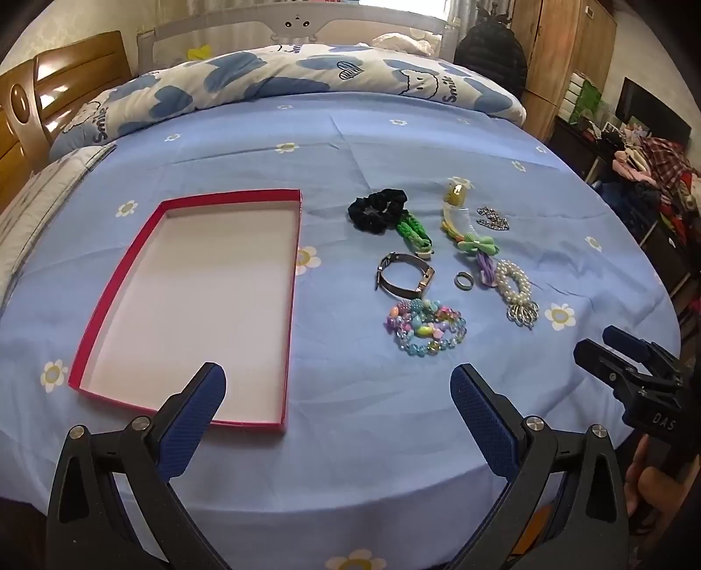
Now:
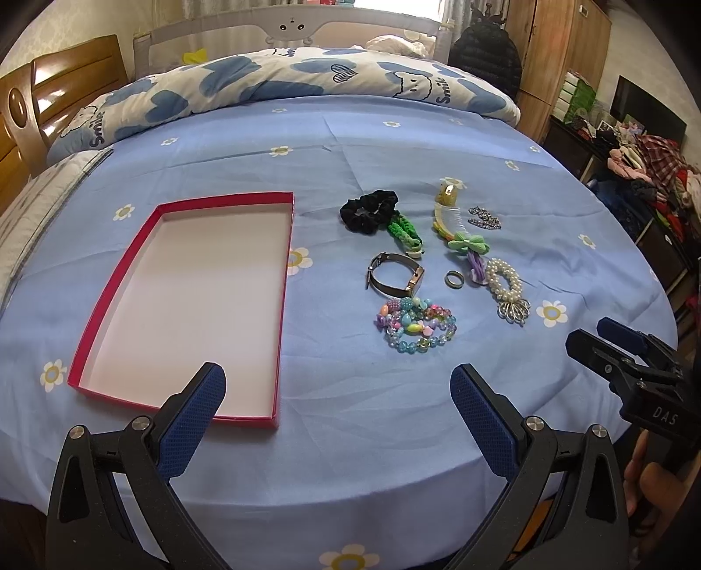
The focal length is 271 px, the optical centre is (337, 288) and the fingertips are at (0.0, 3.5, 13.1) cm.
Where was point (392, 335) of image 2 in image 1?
[402, 338]
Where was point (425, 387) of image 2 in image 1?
[434, 391]
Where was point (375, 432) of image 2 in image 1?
[384, 437]
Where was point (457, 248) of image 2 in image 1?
[466, 249]
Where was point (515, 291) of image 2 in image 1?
[524, 294]
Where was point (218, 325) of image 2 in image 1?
[223, 326]
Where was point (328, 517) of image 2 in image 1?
[335, 523]
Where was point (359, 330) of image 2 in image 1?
[368, 333]
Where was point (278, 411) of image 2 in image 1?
[287, 416]
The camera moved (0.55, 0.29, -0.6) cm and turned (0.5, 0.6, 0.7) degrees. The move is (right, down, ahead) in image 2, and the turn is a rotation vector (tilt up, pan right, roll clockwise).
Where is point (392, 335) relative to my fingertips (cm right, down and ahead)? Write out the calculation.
Match in image 1: (402, 338)
Lens distortion: small
With the camera's turn undone = (402, 338) rotated by (-0.5, -0.6, -0.7) degrees = (400, 340)
Shift in x = 400 - 392 = 8 px, too small to triangulate
Depth ≈ 23.7 cm
Right of the camera = (x - centre x) · depth / focal length = (392 - 337) · 23.7 / 271 = 4.8 cm
Down from the camera = (y - centre y) · depth / focal length = (335 - 288) · 23.7 / 271 = 4.1 cm
From the fingertips = (right, down, depth) - fingertips = (4.8, 4.1, 23.7) - (0.0, 3.5, 13.1) = (4.8, 0.6, 10.6) cm
Between the fingers? no
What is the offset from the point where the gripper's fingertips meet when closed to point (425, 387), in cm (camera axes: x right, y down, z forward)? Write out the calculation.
Match in image 1: (434, 391)
Lens distortion: too large to triangulate
Depth ≈ 20.7 cm
Right of the camera ≈ 7.3 cm
Down from the camera ≈ 8.3 cm
From the fingertips = (right, down, depth) - fingertips = (7.3, 8.3, 20.7) - (0.0, 3.5, 13.1) = (7.3, 4.8, 7.6) cm
Between the fingers? no
